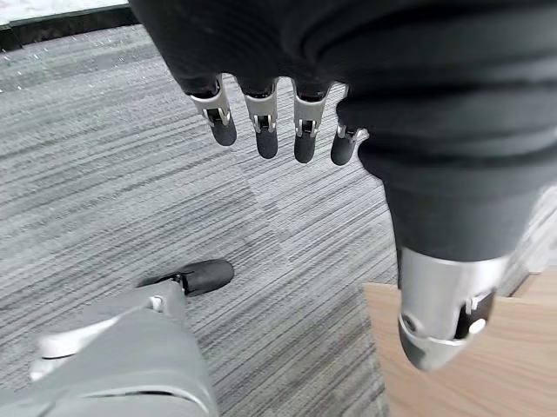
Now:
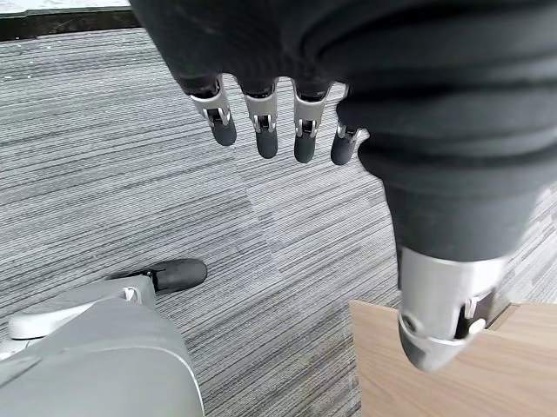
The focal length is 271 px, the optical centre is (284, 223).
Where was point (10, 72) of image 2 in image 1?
[1, 85]
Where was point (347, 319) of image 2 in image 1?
[363, 303]
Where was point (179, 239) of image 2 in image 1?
[185, 236]
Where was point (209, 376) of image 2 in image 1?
[228, 371]
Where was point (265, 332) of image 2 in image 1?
[281, 322]
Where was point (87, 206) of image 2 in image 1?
[90, 211]
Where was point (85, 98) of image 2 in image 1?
[77, 103]
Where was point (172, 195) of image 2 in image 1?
[174, 193]
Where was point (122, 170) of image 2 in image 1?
[121, 173]
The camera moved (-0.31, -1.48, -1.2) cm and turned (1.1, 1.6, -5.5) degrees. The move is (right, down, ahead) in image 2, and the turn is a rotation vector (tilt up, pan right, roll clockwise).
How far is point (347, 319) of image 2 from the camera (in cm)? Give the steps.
In image 1: (363, 303)
Lens distortion: small
Without the rotation = (363, 303) rotated by (-1.1, -1.6, 5.5) degrees = (347, 315)
Shift in y = 315 − 319 = -4 px, too small to triangulate
Depth ≈ 68.0 cm
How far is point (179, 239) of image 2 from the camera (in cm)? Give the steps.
In image 1: (185, 236)
Lens distortion: small
Without the rotation = (185, 236) rotated by (-1.1, -1.6, 5.5) degrees = (175, 231)
Shift in y = 231 − 239 = -8 px, too small to triangulate
Depth ≈ 54.4 cm
